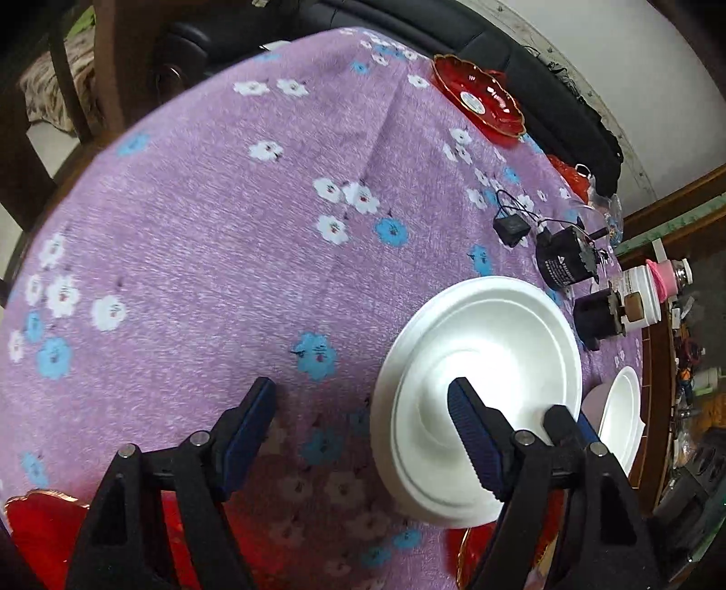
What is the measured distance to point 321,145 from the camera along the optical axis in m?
0.171

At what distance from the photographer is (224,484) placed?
2.33 inches

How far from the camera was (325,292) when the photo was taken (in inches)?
5.84

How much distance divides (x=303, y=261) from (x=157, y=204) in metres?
0.092

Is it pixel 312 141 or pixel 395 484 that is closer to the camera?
pixel 395 484

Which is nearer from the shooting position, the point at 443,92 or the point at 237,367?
the point at 237,367

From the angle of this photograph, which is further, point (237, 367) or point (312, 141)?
point (312, 141)

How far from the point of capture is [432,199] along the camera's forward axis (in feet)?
0.668

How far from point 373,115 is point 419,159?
0.057m

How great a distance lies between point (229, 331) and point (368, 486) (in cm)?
11.2

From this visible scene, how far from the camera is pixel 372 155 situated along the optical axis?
188 mm

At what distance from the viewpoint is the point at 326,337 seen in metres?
0.143

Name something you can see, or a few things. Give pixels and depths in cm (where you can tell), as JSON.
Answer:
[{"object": "bench", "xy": [218, 236], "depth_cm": 12.8}, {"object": "white plate", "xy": [481, 386]}]

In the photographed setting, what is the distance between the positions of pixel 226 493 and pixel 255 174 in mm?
158

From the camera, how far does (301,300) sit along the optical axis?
5.56 inches

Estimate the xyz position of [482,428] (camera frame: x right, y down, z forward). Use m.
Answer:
(0.040, 0.041, 0.080)

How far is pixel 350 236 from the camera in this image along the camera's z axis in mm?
163

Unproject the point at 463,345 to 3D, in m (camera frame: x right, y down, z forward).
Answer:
(0.059, 0.023, 0.152)
